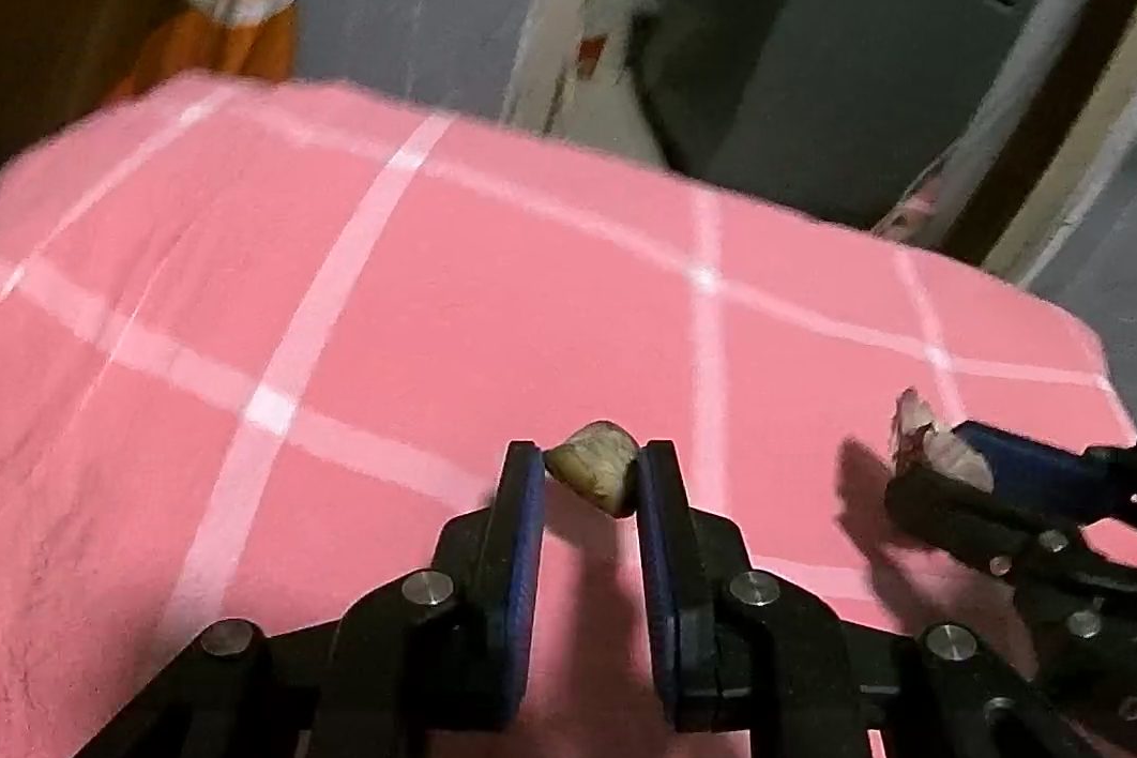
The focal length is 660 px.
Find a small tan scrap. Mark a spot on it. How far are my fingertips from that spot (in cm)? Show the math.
Where the fingertips would meet: pixel (582, 464), depth ~ 13.1 cm
Small tan scrap: pixel (599, 481), depth ~ 12.1 cm
Ahead = object depth - fingertip depth = 12.1 - 13.1 = -1.0 cm
Right of the fingertips ~ 0.3 cm
Down from the fingertips ~ 0.1 cm
Total distance = sqrt(ahead**2 + right**2 + down**2) = sqrt((-1.0)**2 + 0.3**2 + 0.1**2) = 1.0 cm
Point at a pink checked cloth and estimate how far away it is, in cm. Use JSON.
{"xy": [257, 321], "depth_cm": 13.6}
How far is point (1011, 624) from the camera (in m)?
0.149
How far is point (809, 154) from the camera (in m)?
1.085
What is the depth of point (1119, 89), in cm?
61.5
